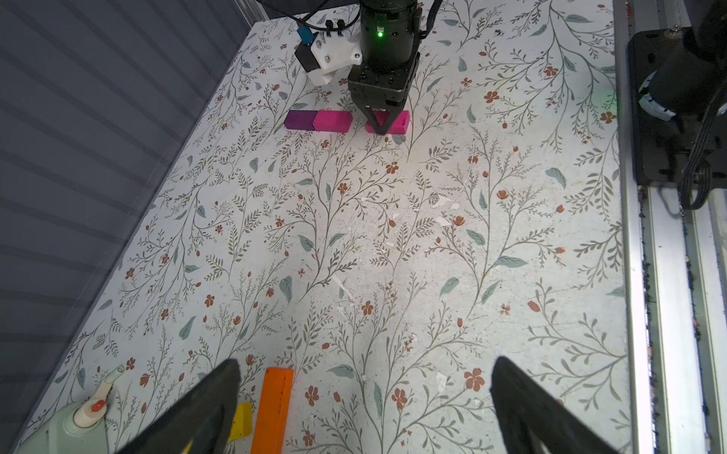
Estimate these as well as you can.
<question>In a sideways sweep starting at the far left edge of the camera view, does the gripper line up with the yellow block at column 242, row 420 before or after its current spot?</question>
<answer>Before.</answer>
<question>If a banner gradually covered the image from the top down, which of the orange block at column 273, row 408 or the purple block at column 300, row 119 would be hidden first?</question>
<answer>The purple block.</answer>
